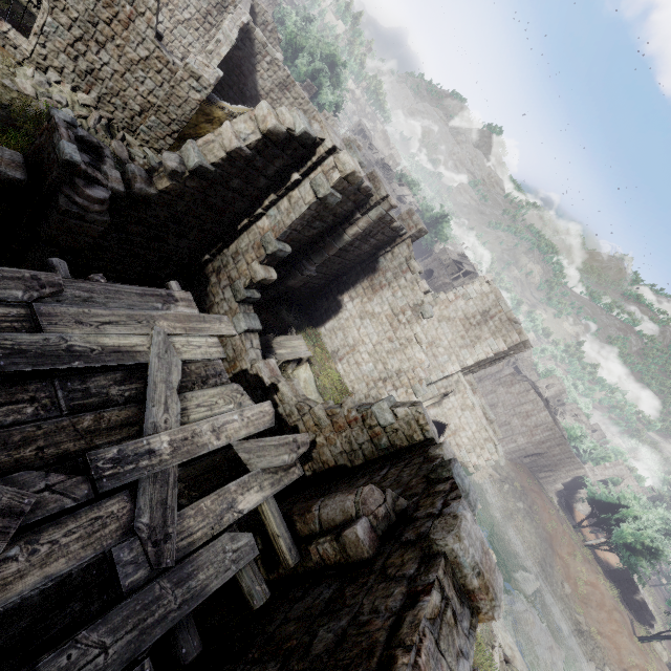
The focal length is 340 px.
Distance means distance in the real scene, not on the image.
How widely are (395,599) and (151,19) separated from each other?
19284 millimetres

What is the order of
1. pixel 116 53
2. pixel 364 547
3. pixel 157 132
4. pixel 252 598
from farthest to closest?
pixel 157 132 > pixel 116 53 > pixel 364 547 > pixel 252 598

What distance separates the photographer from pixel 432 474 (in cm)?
543

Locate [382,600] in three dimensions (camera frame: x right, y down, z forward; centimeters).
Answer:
(41, 233, 295)

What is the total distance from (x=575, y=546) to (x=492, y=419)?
104ft

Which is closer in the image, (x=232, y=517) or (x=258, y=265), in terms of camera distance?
(x=232, y=517)

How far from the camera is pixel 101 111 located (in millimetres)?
14914

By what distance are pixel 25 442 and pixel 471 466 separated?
22946 mm

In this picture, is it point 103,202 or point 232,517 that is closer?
point 232,517

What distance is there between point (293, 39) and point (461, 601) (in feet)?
230

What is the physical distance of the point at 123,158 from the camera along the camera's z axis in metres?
15.1

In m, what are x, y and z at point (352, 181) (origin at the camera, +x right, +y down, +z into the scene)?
(0.53, -4.72, 10.30)

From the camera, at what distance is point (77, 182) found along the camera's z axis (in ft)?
23.6

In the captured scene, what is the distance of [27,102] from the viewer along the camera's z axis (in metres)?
12.6

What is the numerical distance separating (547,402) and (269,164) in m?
58.1

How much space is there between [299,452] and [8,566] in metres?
2.94

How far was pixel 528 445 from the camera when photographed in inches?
1656

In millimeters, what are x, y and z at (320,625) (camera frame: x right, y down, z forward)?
(-136, 2597, 3006)

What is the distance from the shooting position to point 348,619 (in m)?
2.91

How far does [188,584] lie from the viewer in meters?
2.97

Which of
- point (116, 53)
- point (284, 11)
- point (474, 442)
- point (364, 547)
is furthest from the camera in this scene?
point (284, 11)

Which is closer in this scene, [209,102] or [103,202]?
[103,202]

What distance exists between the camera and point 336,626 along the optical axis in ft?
9.47
